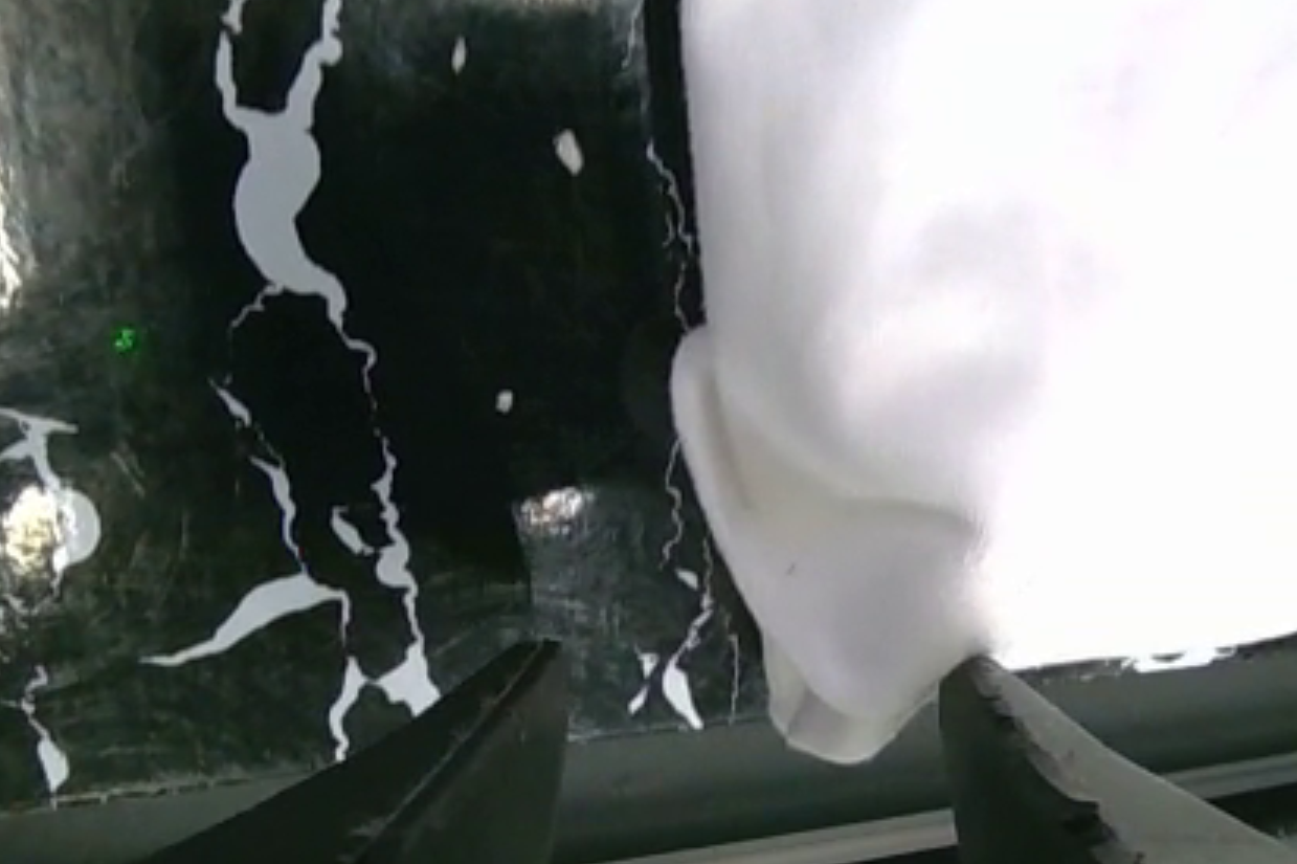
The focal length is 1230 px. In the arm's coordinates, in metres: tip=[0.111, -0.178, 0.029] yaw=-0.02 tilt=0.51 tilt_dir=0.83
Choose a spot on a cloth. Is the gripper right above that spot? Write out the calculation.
Cloth: at (1235, 174)
Where the gripper would land: (695, 597)
Error right in the picture ≈ 0.067 m
Error up in the picture ≈ 0.055 m
Picture right, in the arm's axes = (cos(yaw), sin(yaw)) = (cos(-0.02), sin(-0.02)) = (1.000, -0.020)
Picture up, in the arm's axes = (-sin(yaw), cos(yaw)) = (0.020, 1.000)
Move = error right × picture right + error up × picture up = 0.067 × (1.000, -0.020) + 0.055 × (0.020, 1.000) = (0.068, 0.054) m
New position = tip + move = (0.111, -0.178) + (0.068, 0.054) = (0.179, -0.124) m
Length of the move = √(0.068² + 0.054²) = 0.087 m
Lined up (within 0.02 m)? 0.087 ≥ 0.02, so no
